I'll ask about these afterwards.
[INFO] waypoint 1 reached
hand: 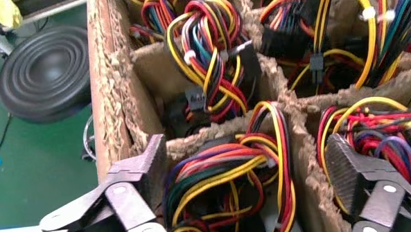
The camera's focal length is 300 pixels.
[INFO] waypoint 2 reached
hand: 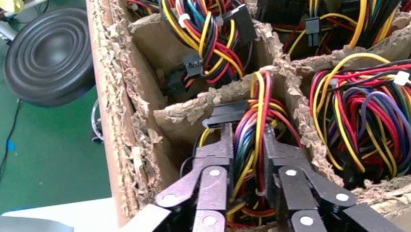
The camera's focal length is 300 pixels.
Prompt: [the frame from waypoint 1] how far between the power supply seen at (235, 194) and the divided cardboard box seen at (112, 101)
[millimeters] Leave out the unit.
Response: 94

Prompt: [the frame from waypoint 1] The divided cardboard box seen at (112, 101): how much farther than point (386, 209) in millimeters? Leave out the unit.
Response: 98

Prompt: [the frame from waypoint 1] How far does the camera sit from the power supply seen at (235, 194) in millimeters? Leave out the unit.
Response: 183

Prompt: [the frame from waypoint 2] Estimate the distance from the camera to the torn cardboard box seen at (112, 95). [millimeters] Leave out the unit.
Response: 185

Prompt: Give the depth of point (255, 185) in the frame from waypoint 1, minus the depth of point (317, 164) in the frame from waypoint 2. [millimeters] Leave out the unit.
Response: 25

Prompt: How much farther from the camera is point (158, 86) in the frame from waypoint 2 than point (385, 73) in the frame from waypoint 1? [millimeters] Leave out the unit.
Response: 73

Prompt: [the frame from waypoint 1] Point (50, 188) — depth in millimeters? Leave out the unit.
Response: 1330

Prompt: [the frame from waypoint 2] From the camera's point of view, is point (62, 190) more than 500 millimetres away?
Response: Yep

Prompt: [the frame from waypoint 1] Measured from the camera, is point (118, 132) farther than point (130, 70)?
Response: Nope

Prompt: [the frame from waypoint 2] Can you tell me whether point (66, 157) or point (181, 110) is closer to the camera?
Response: point (181, 110)

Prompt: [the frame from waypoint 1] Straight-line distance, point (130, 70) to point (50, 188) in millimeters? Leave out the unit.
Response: 1315

